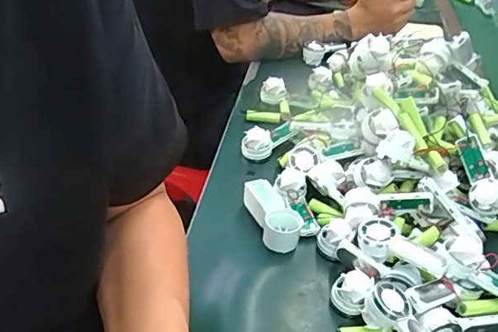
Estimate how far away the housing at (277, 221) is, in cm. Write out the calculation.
Endpoints: (256, 179), (292, 251)
Actual span ≈ 9.2 cm
Span in pixels = √((292 − 256)² + (251 − 179)²) = 80 px
Focal length ≈ 470 px
Distance from the camera = focal length × actual span ÷ span in pixels = 470 × 9.2 ÷ 80 = 54.0 cm
